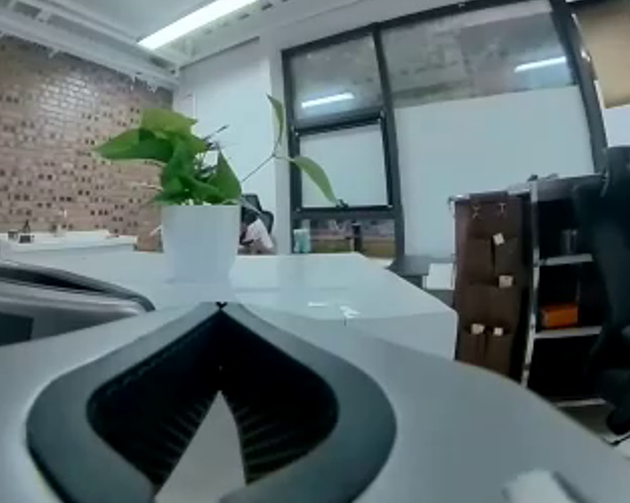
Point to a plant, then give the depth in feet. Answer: [186, 180], 0.9 ft
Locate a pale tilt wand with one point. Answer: no pale tilt wand in this image
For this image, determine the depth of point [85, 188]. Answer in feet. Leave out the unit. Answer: 7.1
